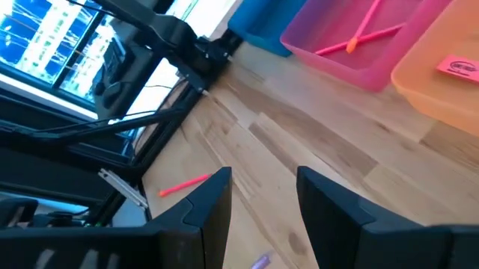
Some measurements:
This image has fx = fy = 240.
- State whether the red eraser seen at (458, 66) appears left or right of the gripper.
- right
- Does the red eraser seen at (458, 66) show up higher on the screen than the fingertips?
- yes
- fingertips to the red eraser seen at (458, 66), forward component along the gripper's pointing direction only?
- 0.196 metres
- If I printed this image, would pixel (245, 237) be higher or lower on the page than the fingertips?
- lower
